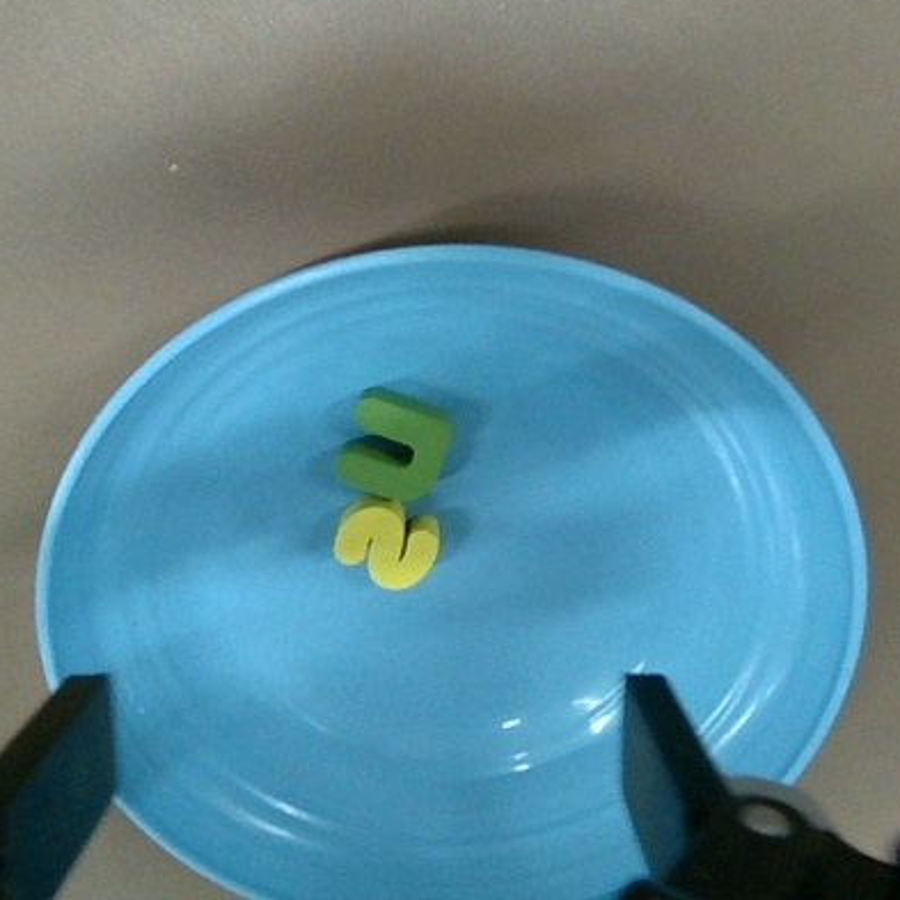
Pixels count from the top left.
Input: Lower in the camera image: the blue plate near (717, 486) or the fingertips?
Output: The fingertips
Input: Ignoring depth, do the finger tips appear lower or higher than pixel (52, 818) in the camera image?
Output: Higher
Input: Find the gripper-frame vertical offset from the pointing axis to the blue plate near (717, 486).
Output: 2.7 centimetres up
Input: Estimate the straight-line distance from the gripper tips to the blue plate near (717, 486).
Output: About 10.1 centimetres
